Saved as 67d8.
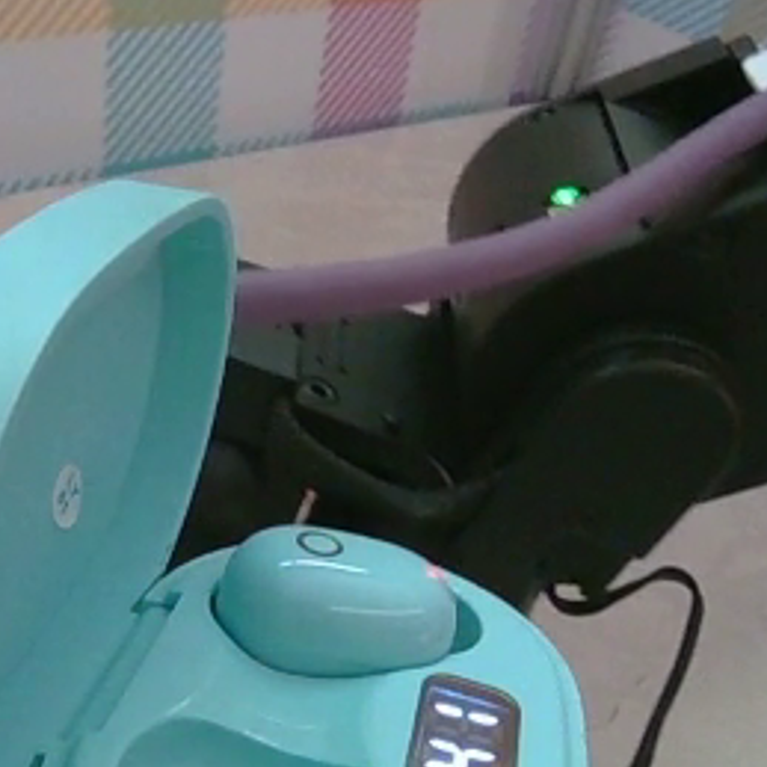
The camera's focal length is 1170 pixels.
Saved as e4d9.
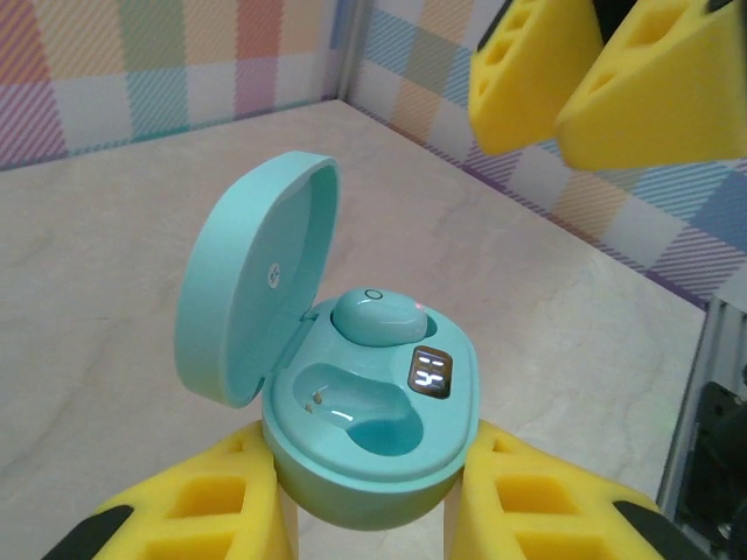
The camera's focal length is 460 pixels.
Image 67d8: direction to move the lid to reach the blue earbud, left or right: right
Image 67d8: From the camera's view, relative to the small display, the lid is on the left.
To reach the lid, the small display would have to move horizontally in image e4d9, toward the left.
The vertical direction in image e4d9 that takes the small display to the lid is up.
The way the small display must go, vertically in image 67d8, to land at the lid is up.
